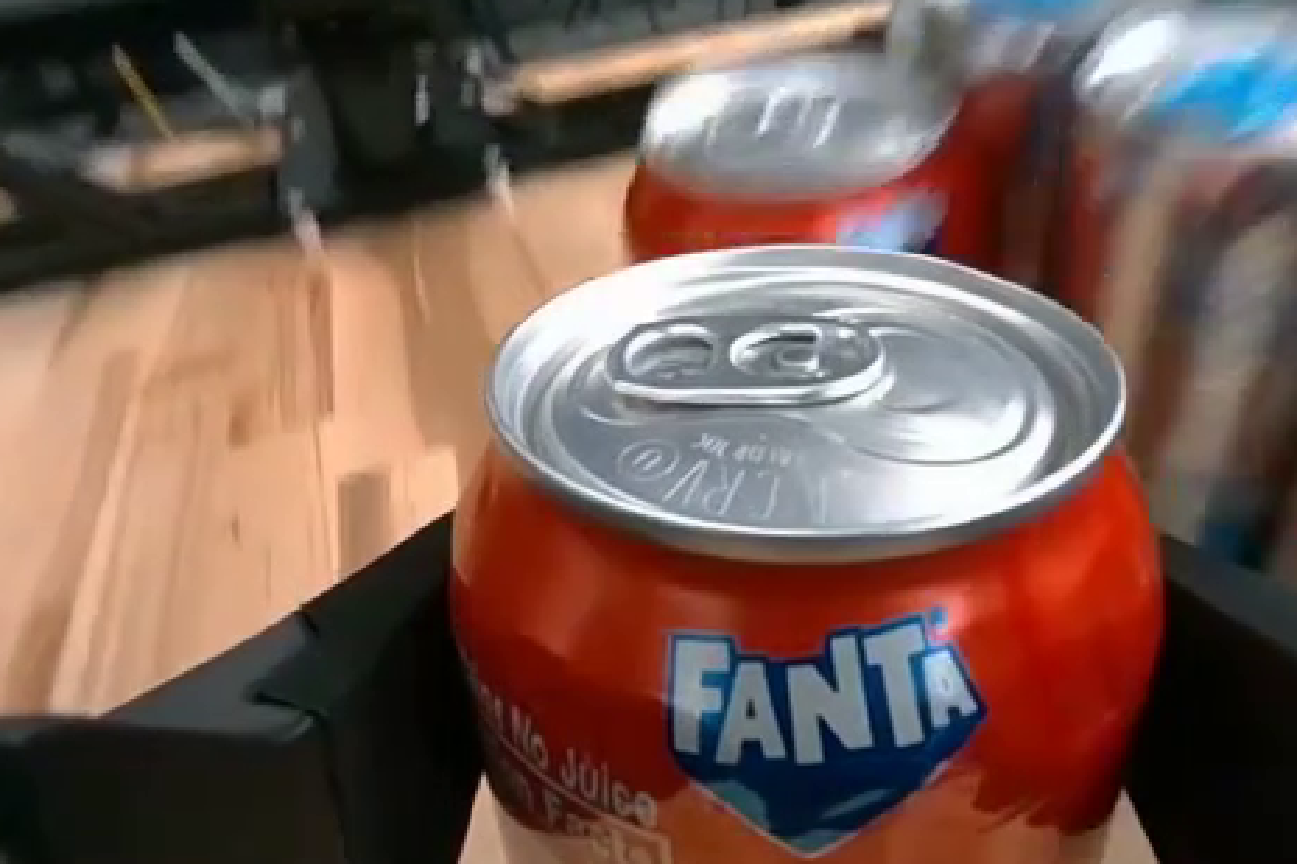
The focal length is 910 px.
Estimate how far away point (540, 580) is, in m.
0.070
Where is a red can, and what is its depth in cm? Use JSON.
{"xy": [798, 155], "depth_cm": 14.6}
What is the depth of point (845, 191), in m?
0.138
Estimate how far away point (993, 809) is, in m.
0.069
